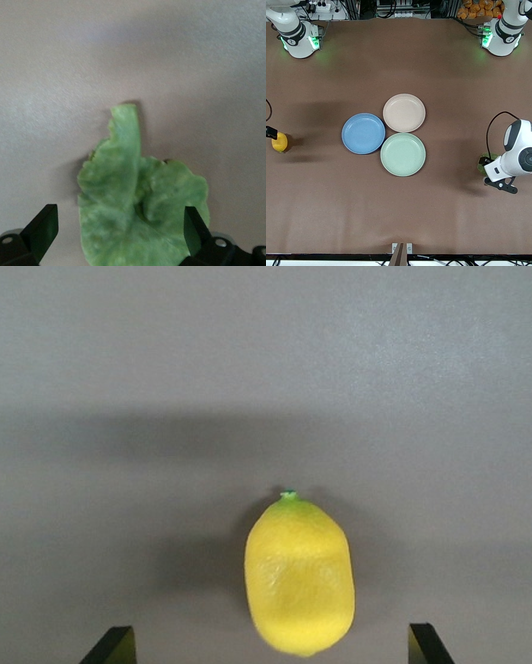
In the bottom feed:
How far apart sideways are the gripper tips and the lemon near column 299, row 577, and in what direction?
0.9 cm to the right.
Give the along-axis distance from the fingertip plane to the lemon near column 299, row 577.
7.2 cm.
